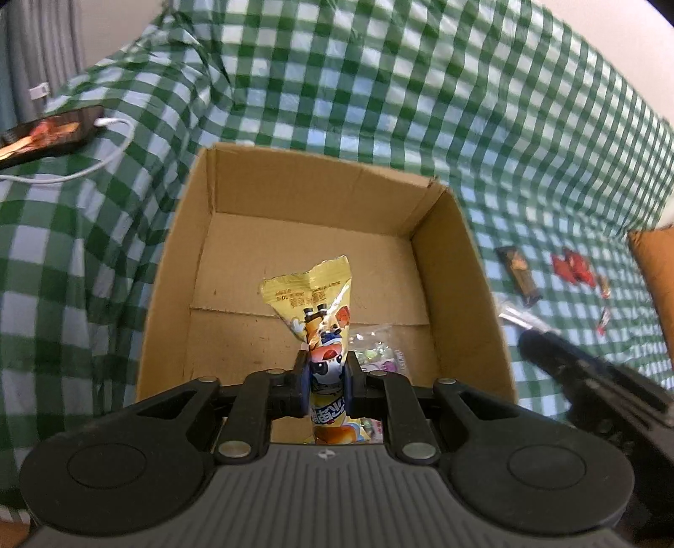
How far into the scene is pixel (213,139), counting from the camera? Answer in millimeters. 461 mm
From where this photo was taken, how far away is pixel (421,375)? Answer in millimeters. 318 mm
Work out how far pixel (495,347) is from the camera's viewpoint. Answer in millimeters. 250 mm
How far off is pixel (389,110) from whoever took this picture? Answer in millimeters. 505 mm
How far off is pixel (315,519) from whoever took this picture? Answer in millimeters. 41 mm
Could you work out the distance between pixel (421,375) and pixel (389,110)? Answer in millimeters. 454 mm
